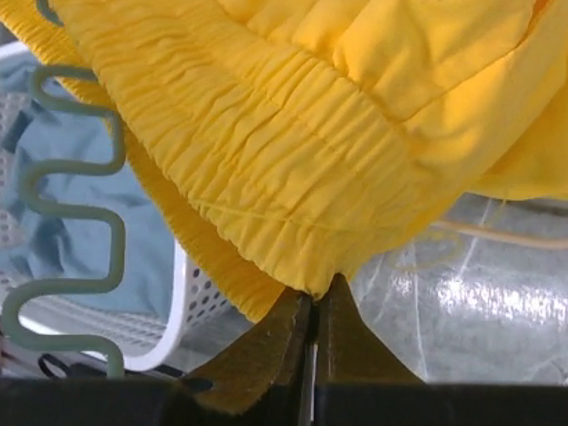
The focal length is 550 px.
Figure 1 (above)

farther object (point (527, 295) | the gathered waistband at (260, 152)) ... Point (527, 295).
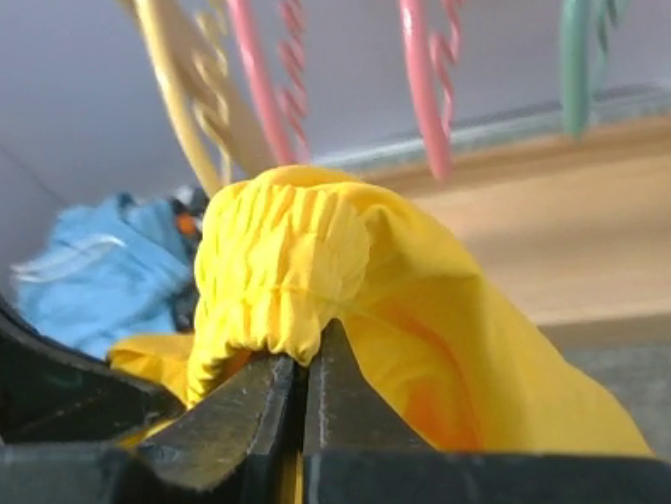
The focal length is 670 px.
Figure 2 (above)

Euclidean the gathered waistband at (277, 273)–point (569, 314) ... 21 in.
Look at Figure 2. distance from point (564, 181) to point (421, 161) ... 6 in.
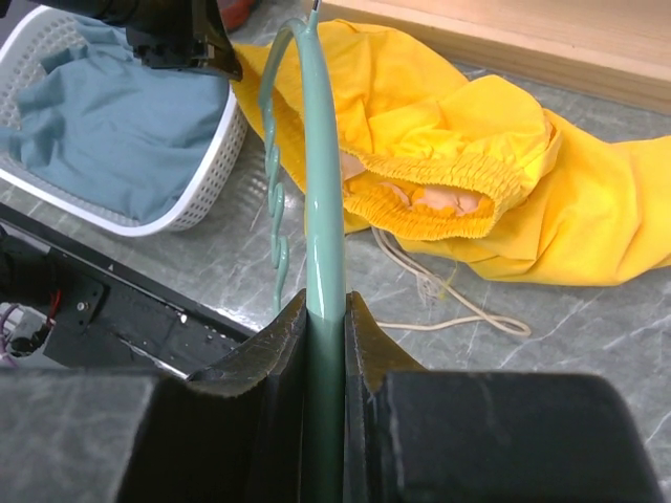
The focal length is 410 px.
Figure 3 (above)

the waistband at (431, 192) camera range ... 16 in.
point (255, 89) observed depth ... 17 in.
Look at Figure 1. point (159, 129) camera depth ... 6 in.
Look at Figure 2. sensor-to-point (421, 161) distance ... 31 in.
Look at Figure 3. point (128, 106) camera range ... 21 in.
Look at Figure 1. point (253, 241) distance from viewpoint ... 5 in.
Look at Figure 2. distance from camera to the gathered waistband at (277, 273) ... 5 in.
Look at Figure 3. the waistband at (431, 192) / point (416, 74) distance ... 5 in.
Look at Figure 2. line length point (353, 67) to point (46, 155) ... 20 in.
